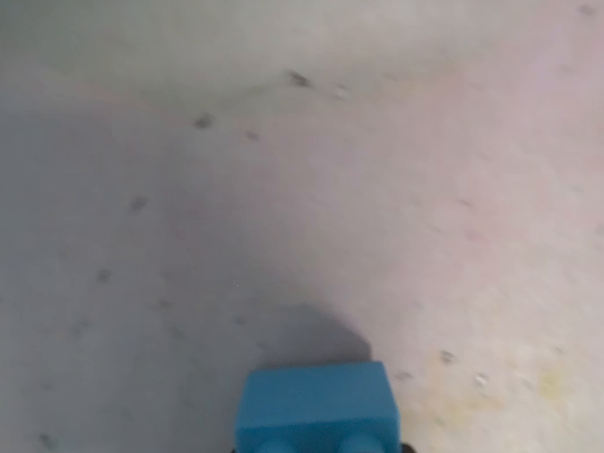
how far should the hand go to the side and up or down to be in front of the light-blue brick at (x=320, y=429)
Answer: left by 0 mm, up by 24 mm
